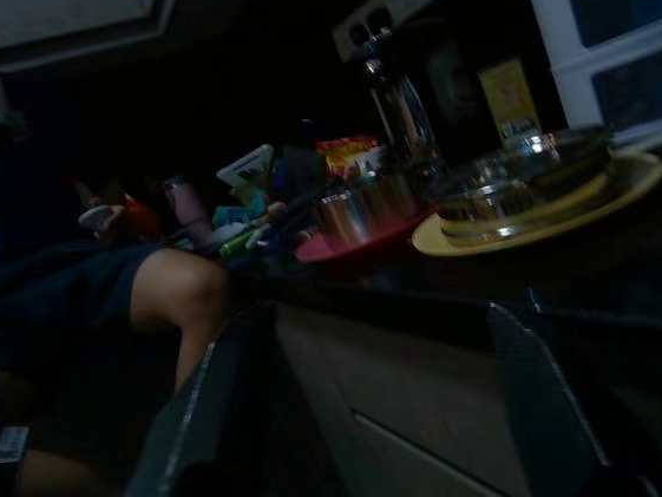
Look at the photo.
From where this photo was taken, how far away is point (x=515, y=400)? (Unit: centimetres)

9 centimetres

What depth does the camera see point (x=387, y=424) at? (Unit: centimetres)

63 centimetres

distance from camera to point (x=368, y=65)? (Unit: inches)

28 inches

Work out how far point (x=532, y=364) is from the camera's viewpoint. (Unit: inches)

3 inches

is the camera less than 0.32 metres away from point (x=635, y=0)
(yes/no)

no

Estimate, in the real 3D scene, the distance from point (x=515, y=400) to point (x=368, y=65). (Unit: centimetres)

71 centimetres

